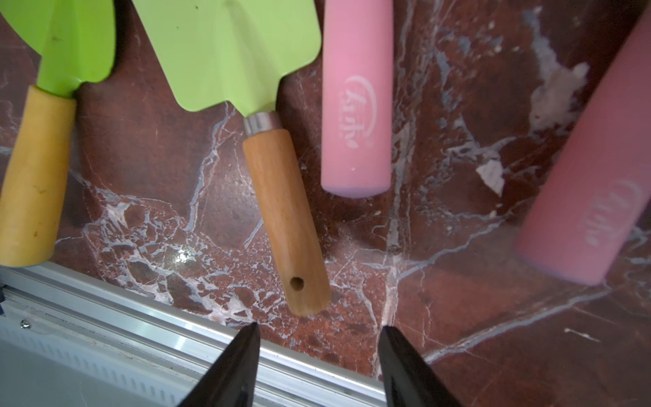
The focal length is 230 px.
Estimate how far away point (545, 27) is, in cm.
8.3
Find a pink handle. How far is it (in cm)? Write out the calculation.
Pixel: (357, 105)
Endpoints: (322, 98), (392, 99)
Apparent size = √((392 - 322)² + (99 - 98)²) = 70 px
Real size ≈ 2.3 cm
Distance = focal length × real size / apparent size = 230 × 2.3 / 70 = 7.6 cm
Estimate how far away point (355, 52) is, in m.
0.071
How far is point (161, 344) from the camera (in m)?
0.200
